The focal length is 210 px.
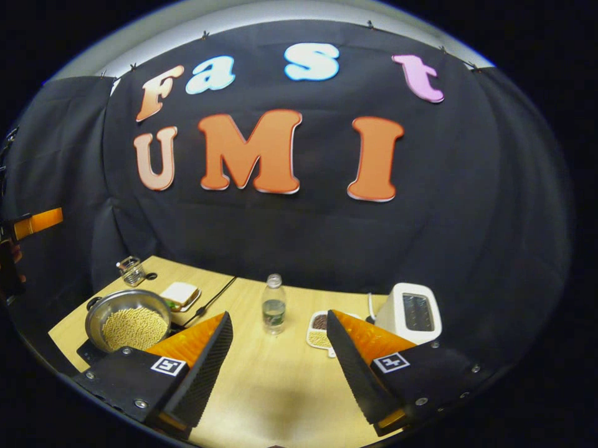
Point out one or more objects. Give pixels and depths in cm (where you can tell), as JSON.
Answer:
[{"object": "bottle", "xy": [273, 305], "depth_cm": 41.6}, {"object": "little tray", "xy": [312, 330]}]

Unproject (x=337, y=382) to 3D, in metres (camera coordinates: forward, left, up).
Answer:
(0.314, -0.105, -0.386)

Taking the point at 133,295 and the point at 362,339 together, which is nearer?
the point at 362,339

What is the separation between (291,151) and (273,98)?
222 mm

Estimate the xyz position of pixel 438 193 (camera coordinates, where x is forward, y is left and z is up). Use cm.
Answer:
(58.4, -48.4, 13.0)

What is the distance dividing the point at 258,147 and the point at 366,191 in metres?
0.38

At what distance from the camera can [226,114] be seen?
577mm

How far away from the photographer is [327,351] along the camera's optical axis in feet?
1.34

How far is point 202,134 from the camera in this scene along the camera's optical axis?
0.61 metres

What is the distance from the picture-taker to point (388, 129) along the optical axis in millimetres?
535

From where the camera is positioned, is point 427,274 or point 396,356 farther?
point 427,274

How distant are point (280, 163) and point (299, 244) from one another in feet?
1.05

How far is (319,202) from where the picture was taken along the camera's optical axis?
661 mm

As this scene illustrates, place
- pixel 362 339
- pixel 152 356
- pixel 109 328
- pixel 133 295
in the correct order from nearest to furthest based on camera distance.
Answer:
pixel 152 356 < pixel 362 339 < pixel 109 328 < pixel 133 295

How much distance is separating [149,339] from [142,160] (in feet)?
2.73

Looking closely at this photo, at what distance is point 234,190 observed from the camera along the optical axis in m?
0.68

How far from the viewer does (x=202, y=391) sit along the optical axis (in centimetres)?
5.2

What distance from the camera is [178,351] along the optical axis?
68 millimetres
